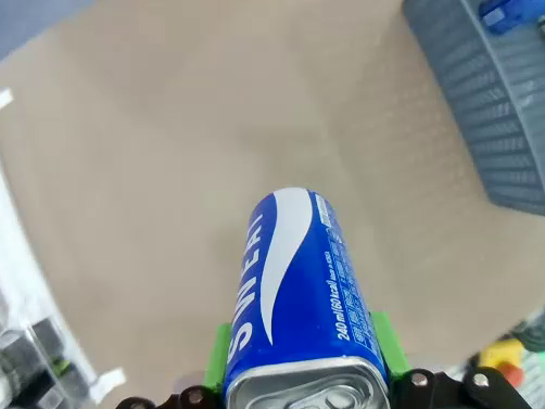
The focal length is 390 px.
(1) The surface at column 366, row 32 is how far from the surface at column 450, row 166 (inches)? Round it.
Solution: ~7 inches.
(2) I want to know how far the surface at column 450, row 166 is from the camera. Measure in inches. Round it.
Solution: ~17 inches.
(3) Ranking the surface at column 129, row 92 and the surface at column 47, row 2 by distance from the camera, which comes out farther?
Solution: The surface at column 47, row 2.
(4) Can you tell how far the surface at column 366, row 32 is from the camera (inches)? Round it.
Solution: ~17 inches.
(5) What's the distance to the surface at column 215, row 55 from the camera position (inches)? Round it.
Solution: ~16 inches.
